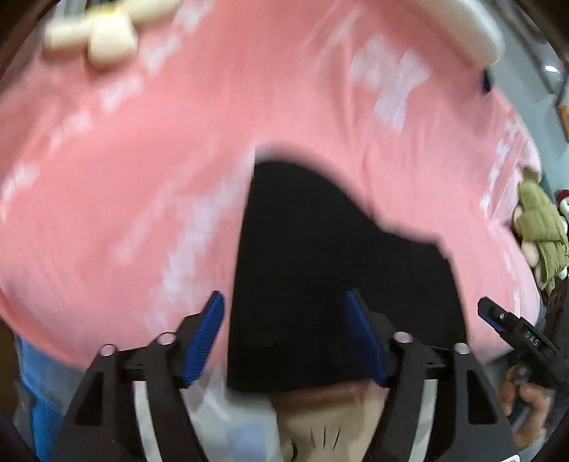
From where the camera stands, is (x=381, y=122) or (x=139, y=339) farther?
(x=381, y=122)

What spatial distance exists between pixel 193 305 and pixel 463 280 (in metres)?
0.427

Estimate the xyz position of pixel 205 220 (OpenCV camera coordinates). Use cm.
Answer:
(-7.8, -1.9, 20.7)

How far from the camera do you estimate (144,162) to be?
22.5cm

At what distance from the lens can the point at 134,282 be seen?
0.160m

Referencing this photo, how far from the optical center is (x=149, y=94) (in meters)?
0.313

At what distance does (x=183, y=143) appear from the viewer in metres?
0.263

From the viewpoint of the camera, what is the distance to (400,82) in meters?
0.425

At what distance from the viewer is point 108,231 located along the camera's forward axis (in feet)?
0.554

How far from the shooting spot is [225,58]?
34.8cm

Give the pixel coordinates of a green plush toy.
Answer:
(540, 227)

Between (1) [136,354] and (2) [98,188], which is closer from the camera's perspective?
(1) [136,354]

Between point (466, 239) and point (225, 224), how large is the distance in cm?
50.8

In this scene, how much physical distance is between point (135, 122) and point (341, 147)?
1.324 feet

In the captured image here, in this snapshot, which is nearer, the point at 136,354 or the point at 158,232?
the point at 136,354

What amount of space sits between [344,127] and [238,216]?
364 mm

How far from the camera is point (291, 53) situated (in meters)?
0.371

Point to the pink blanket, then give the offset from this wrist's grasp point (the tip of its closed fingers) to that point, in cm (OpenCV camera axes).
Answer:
(177, 160), offset (-13.4, -13.5, 11.1)

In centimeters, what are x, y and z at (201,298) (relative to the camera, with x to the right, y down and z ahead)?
(-7.0, 5.0, 17.4)
